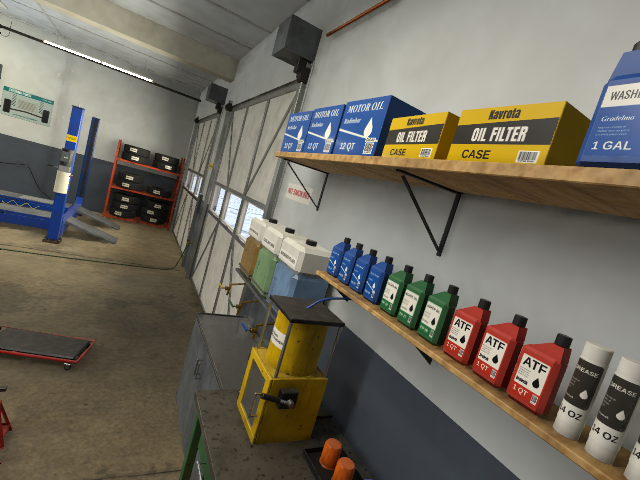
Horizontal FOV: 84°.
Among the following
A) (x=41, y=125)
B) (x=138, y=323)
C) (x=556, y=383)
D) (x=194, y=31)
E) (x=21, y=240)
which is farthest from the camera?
(x=41, y=125)

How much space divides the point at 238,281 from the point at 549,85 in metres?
3.294

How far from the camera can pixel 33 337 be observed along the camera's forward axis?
3.161 metres

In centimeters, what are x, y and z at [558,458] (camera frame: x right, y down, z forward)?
(67.6, 62.0, 100.0)

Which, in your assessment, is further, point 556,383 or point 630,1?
point 630,1

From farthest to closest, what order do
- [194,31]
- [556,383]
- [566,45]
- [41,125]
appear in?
[41,125] > [194,31] > [566,45] > [556,383]

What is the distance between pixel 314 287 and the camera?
2.077m

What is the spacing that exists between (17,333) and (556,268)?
13.367 ft

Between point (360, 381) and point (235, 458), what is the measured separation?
672 millimetres

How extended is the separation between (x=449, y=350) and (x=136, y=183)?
9571mm

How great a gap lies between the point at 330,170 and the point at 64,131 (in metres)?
9.207

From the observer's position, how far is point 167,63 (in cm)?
767.0

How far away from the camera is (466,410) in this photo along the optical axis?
126.6 cm

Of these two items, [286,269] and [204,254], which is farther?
[204,254]

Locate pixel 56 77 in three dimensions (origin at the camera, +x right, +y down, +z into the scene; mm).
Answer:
(-6196, -3821, 8293)

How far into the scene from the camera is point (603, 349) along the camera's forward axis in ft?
2.636

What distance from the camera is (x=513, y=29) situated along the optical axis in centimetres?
140.4

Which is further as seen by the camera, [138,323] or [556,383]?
[138,323]

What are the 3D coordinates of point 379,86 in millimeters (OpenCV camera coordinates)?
(363, -937, 2154)

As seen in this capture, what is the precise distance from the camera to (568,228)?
1.092 metres

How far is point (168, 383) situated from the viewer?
323.9 centimetres

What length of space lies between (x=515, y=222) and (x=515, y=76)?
58.1cm

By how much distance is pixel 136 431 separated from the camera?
259.4cm
